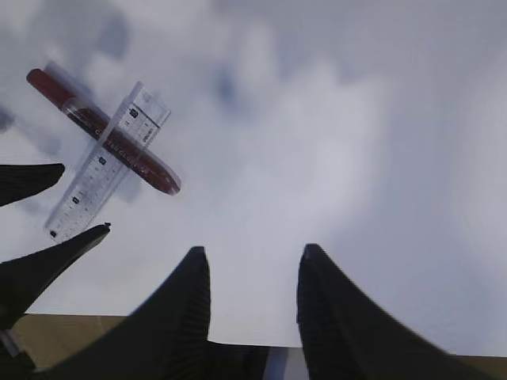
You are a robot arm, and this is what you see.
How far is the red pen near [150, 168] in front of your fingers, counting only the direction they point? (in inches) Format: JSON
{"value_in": 6.0}
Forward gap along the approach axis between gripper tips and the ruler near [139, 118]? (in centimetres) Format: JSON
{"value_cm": 14.5}
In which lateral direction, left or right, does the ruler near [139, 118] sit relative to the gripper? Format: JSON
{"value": "left"}
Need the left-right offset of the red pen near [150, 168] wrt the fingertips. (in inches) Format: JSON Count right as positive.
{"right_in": -2.7}
